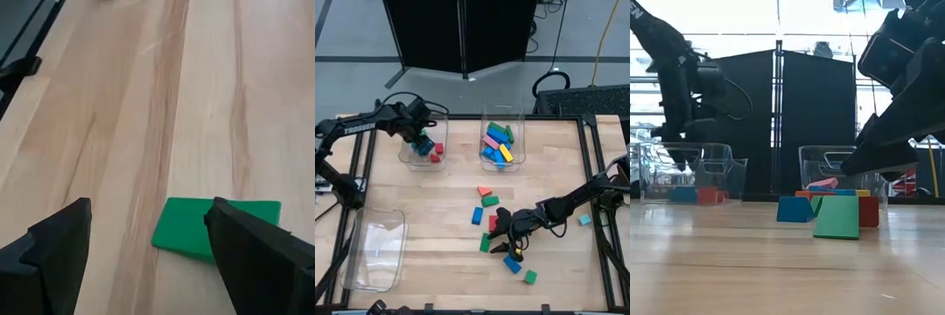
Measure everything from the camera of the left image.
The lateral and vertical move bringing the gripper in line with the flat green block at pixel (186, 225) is 0.021 m to the right and 0.029 m down.
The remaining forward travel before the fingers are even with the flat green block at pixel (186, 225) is 0.031 m.
